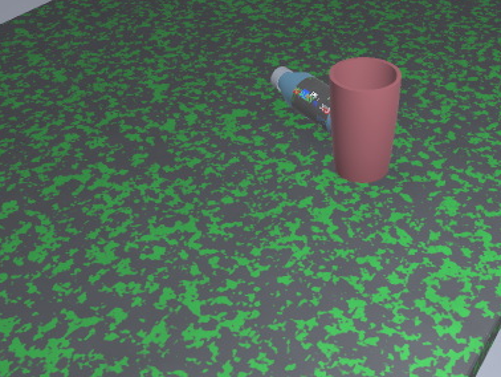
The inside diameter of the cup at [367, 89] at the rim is 6.7 centimeters.
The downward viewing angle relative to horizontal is 37 deg.
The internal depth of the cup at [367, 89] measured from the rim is 11.2 centimeters.
